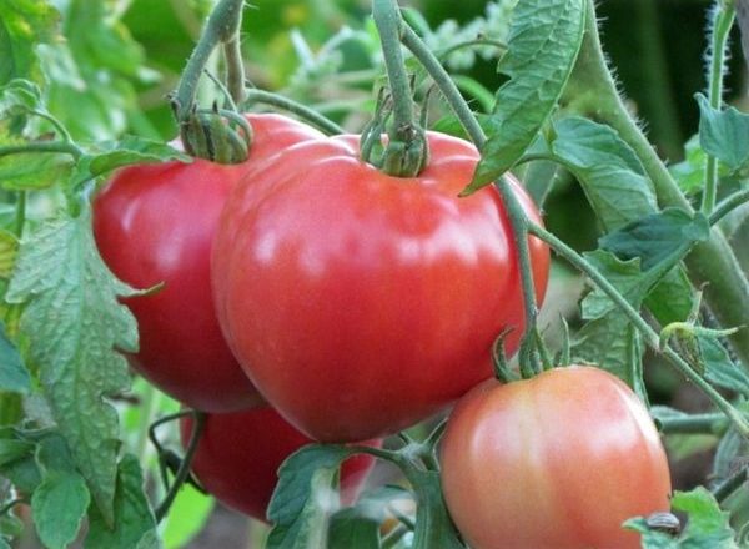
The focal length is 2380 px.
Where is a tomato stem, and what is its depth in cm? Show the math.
Position in the image: (502, 185)
Endpoints: (405, 25), (539, 369)
Apparent size = sqrt((539 - 405)**2 + (369 - 25)**2) = 369 px
Actual size ~ 11.0 cm
Distance = focal length * actual size / apparent size = 2380 * 11.0 / 369 = 70.9 cm
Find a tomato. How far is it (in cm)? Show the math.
Position in the image: (367, 285)
Endpoints: (217, 305), (547, 262)
Apparent size = sqrt((547 - 217)**2 + (305 - 262)**2) = 333 px
Actual size ~ 9.9 cm
Distance = focal length * actual size / apparent size = 2380 * 9.9 / 333 = 70.8 cm
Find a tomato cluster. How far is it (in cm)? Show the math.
Position in the image: (370, 335)
Endpoints: (110, 185), (664, 504)
Apparent size = sqrt((664 - 110)**2 + (504 - 185)**2) = 639 px
Actual size ~ 19.2 cm
Distance = focal length * actual size / apparent size = 2380 * 19.2 / 639 = 71.5 cm
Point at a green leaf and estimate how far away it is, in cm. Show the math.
Position in the image: (76, 342)
Endpoints: (56, 220), (109, 522)
Apparent size = sqrt((109 - 56)**2 + (522 - 220)**2) = 307 px
Actual size ~ 9.5 cm
Distance = focal length * actual size / apparent size = 2380 * 9.5 / 307 = 73.6 cm
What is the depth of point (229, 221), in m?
0.736
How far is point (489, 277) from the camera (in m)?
0.710
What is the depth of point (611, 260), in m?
0.730
